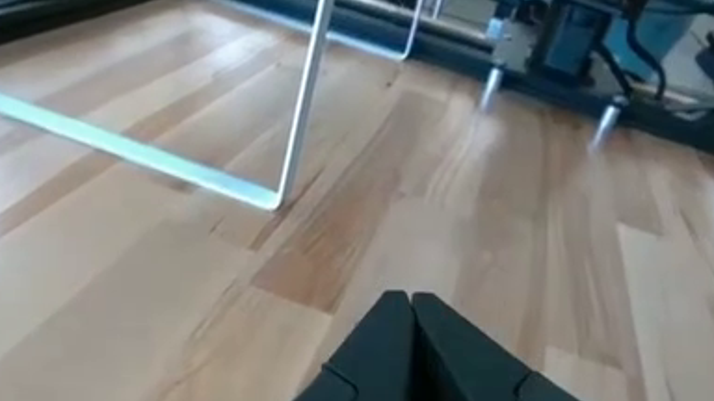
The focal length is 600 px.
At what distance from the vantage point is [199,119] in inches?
14.51

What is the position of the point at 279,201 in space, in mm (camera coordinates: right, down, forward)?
(-38, 1, 299)

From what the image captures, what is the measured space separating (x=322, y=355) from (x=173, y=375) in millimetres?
54

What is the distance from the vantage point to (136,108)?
362mm

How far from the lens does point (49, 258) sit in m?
0.236

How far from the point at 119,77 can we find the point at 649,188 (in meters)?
0.376

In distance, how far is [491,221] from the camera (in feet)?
1.121

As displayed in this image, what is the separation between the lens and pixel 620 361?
0.854 feet

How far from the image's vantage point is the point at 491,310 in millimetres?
272

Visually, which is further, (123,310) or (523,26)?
(523,26)

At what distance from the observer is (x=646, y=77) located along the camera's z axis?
601 mm

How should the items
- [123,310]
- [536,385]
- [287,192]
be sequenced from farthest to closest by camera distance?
[287,192], [123,310], [536,385]

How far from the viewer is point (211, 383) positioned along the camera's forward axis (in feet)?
0.663

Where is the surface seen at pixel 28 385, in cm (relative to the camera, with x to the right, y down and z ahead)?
(-10.2, 5.8, 18.5)

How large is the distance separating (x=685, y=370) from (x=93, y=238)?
0.265 metres

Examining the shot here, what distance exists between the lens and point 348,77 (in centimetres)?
49.2

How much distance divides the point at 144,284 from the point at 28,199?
76mm

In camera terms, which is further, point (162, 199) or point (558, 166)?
point (558, 166)

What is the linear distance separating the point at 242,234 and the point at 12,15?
253 mm

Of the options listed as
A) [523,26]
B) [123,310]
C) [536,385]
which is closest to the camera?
[536,385]

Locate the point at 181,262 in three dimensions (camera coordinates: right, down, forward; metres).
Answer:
(-0.074, 0.026, 0.252)

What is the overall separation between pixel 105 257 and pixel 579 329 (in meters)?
0.210

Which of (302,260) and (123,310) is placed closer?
(123,310)
